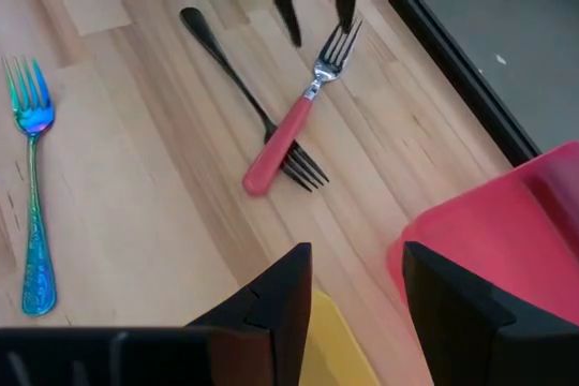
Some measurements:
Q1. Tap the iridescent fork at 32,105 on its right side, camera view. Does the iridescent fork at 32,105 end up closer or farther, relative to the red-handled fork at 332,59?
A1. farther

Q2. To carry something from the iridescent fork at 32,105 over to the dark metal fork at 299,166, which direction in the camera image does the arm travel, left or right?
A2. right

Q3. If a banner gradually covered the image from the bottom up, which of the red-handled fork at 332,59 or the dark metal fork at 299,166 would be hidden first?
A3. the dark metal fork

